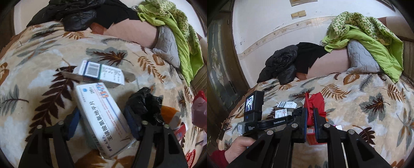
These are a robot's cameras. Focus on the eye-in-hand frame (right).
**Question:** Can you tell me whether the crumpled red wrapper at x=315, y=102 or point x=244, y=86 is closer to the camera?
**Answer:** The crumpled red wrapper at x=315, y=102.

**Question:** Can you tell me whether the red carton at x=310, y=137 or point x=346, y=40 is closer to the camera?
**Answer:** The red carton at x=310, y=137.

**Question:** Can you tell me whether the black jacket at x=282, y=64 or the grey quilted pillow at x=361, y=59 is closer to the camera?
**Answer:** The grey quilted pillow.

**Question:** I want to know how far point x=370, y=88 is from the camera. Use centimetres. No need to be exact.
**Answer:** Approximately 32 cm.

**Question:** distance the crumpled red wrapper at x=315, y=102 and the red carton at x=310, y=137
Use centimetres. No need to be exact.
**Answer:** Approximately 9 cm.

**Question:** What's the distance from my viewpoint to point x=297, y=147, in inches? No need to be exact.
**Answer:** Approximately 7 in.

